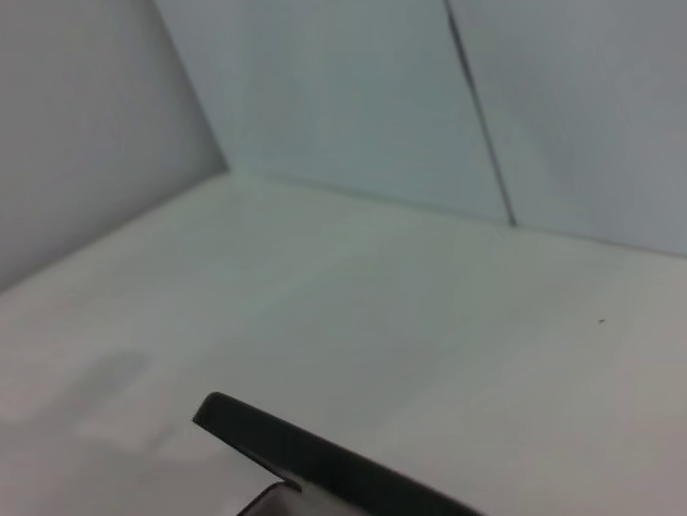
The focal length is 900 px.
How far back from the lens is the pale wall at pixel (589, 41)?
49.9 centimeters

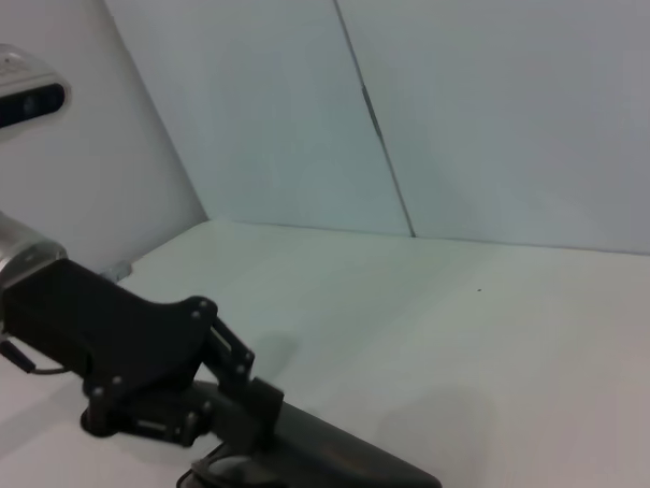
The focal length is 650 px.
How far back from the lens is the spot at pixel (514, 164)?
52.0 centimeters

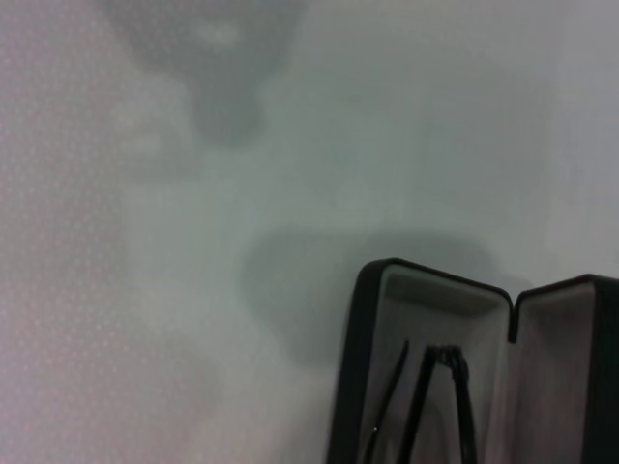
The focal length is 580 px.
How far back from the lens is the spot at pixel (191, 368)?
20.2 centimeters

